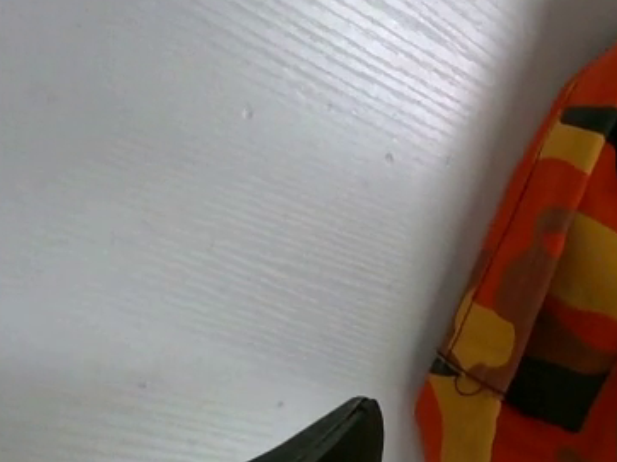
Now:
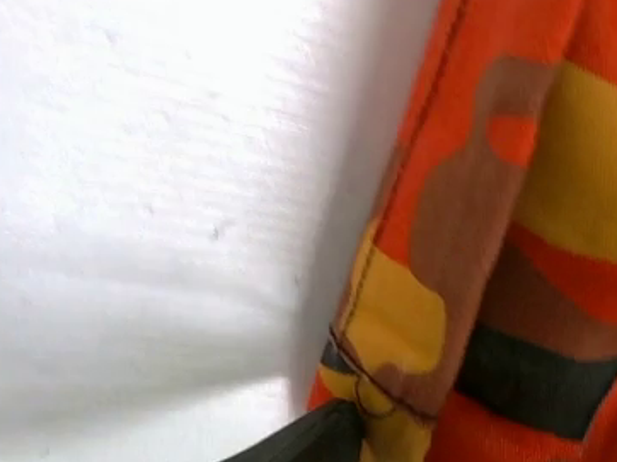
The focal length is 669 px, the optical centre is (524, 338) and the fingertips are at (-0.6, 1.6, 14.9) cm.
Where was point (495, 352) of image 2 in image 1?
[530, 369]
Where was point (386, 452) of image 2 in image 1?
[472, 416]
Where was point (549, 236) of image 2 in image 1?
[565, 300]
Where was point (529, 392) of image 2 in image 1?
[549, 396]
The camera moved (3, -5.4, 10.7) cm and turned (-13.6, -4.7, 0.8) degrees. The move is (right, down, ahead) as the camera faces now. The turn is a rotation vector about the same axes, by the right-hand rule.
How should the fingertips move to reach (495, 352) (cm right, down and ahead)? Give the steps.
Match in image 1: (530, 369)
Lens distortion: small
Without the rotation = (530, 369) rotated by (13.6, 4.7, -0.8) degrees = (585, 208)
Parallax in y = 208 - 352 = -144 px
Pixels from centre = 208 - 338 = -130 px
Depth = (focal length · move down - pixels from centre · move ahead) / parallax = (669 · (-5.4) - (-130) · 10.7) / (-144) = (-3612.6 - (-1391)) / (-144) = -2221.6 / (-144) = 15.4 cm
Right of the camera = (x - centre x) · depth / focal length = (495 - 524) · 15.4 / 669 = -0.7 cm
Down from the camera = (y - centre y) · depth / focal length = (352 - 338) · 15.4 / 669 = 0.3 cm
From the fingertips = (right, down, depth) - fingertips = (-0.7, 0.3, 15.4) - (-0.6, 1.6, 14.9) = (-0.1, -1.3, 0.5) cm
Would the fingertips close on that exact spot? maybe
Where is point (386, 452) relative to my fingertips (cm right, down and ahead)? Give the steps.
Match in image 1: (472, 416)
Lens distortion: small
Without the rotation = (472, 416) rotated by (13.6, 4.7, -0.8) degrees = (527, 257)
Parallax in y = 257 - 452 = -195 px
Pixels from centre = 257 - 338 = -81 px
Depth = (focal length · move down - pixels from centre · move ahead) / parallax = (669 · (-5.4) - (-81) · 10.7) / (-195) = (-3612.6 - (-866.7)) / (-195) = -2745.9 / (-195) = 14.1 cm
Right of the camera = (x - centre x) · depth / focal length = (386 - 524) · 14.1 / 669 = -2.9 cm
Down from the camera = (y - centre y) · depth / focal length = (452 - 338) · 14.1 / 669 = 2.4 cm
From the fingertips = (right, down, depth) - fingertips = (-2.9, 2.4, 14.1) - (-0.6, 1.6, 14.9) = (-2.3, 0.8, -0.8) cm
Would the fingertips close on that exact spot? maybe
